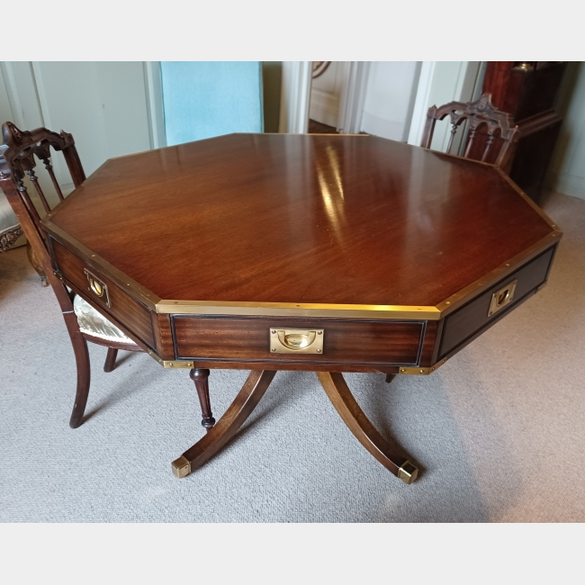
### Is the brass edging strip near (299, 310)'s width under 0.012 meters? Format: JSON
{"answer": false}

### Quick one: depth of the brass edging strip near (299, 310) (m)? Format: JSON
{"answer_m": 1.7}

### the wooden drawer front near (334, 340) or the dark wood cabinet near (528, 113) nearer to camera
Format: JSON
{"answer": "wooden drawer front"}

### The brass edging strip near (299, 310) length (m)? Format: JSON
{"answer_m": 0.6}

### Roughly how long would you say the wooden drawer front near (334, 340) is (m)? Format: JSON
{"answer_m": 0.5}

